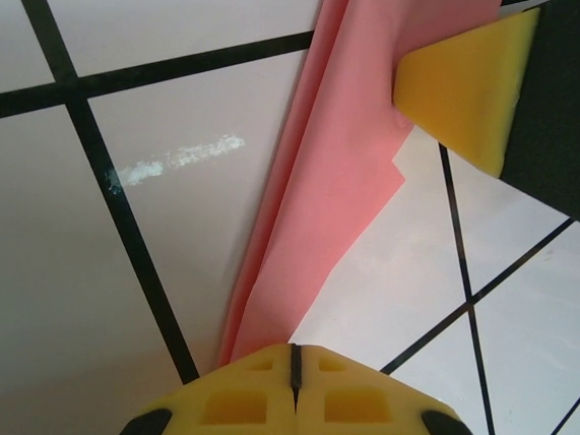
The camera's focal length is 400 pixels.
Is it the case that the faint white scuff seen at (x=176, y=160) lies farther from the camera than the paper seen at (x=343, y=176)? no
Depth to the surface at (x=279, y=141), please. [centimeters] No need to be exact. around 10 centimeters
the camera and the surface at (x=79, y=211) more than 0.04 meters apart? yes
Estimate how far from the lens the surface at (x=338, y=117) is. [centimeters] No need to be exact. around 11 centimeters
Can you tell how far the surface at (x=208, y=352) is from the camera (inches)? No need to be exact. around 4 inches
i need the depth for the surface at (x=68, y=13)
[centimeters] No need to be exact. around 7 centimeters
